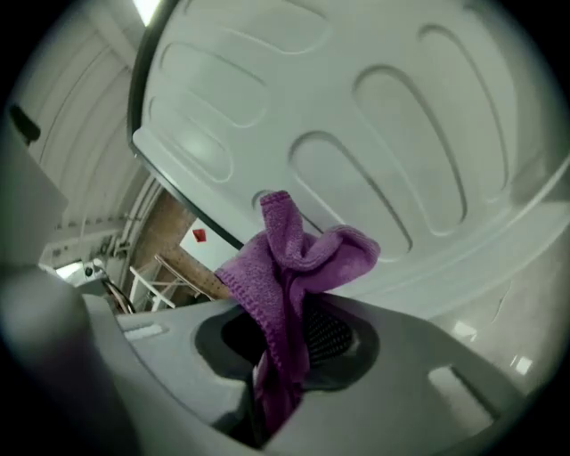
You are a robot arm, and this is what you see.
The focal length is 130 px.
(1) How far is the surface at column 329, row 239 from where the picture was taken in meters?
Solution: 0.092 m
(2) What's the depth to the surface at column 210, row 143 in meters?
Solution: 0.095 m
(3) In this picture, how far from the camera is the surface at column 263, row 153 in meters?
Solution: 0.091 m
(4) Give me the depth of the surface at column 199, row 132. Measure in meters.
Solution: 0.090 m
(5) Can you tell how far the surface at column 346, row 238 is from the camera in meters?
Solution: 0.092 m
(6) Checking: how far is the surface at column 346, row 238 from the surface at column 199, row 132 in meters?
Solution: 0.151 m
